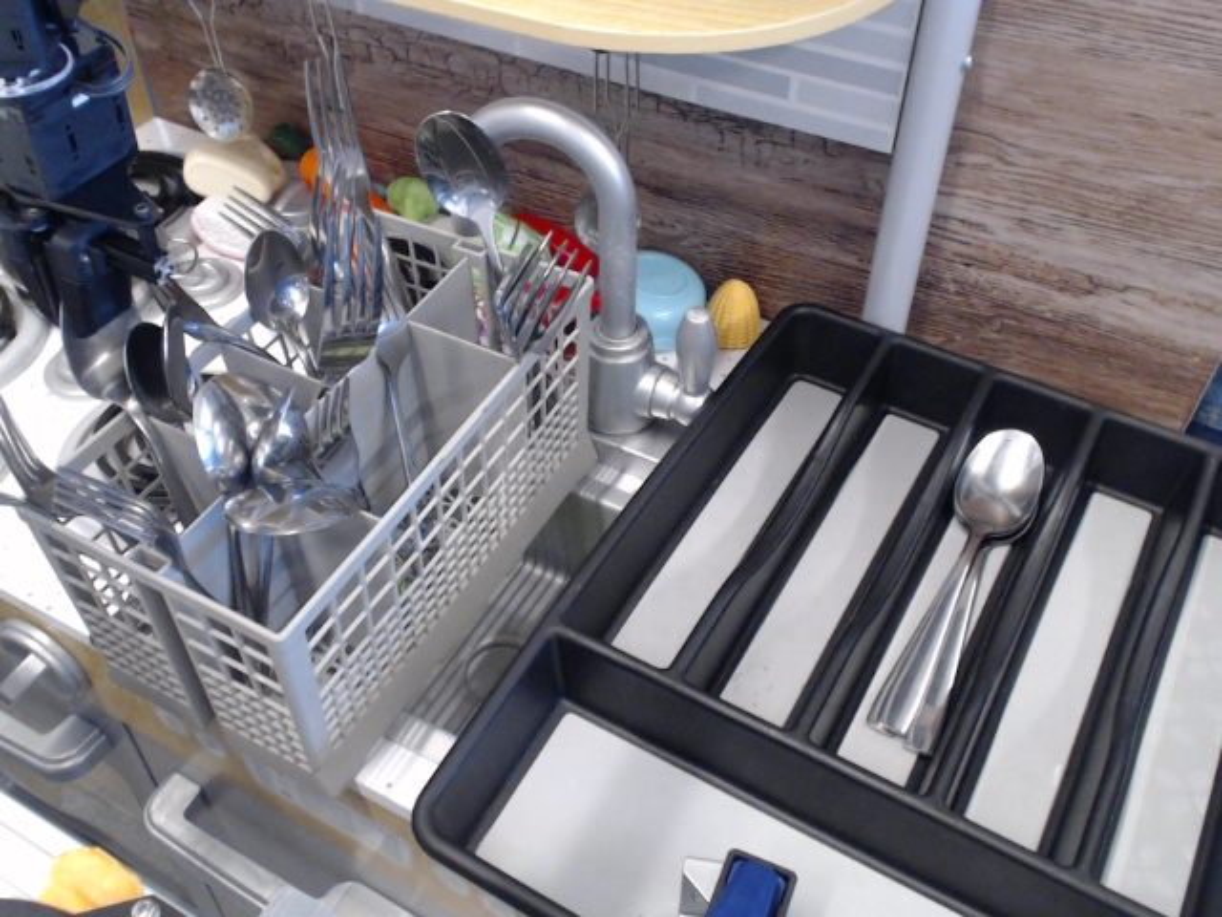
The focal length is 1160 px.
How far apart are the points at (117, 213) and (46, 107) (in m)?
0.040
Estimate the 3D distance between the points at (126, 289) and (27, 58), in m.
0.104
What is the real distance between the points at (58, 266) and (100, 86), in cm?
6.9
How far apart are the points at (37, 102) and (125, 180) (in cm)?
4.2
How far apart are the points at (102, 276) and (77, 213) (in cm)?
3.2
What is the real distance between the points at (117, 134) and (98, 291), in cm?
6.2
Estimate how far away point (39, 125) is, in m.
0.400
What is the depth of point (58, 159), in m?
0.414
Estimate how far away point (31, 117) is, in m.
0.396
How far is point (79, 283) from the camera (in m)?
0.437
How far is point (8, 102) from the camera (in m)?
0.394
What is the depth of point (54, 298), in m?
0.472
